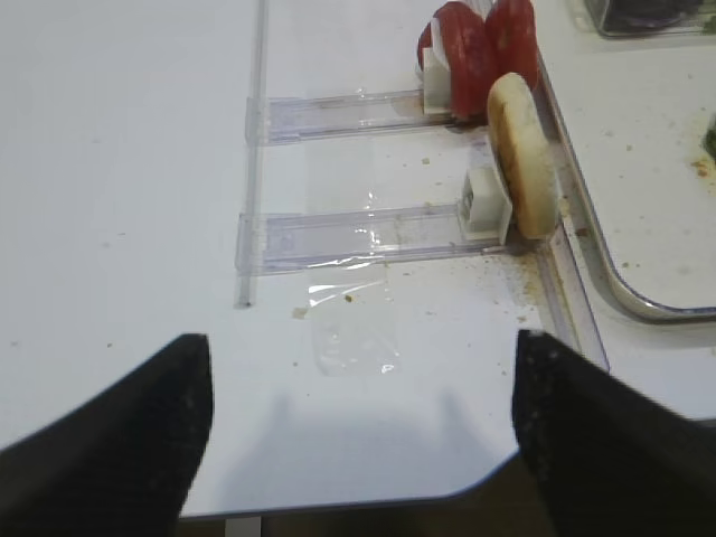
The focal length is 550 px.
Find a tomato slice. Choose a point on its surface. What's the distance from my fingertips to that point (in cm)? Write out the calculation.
Where the fingertips would meet: at (363, 369), depth ≈ 12.1 cm
Tomato slice: at (510, 19), depth ≈ 33.7 cm
Forward = object depth - fingertip depth = 33.7 - 12.1 = 21.6 cm
Right of the fingertips ≈ 9.1 cm
Down from the fingertips ≈ -16.4 cm
Straight-line distance = sqrt(forward^2 + right^2 + down^2) = sqrt(21.6^2 + 9.1^2 + (-16.4)^2) = 28.6 cm
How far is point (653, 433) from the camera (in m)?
0.076
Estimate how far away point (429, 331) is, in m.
0.292
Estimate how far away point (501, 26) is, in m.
0.343
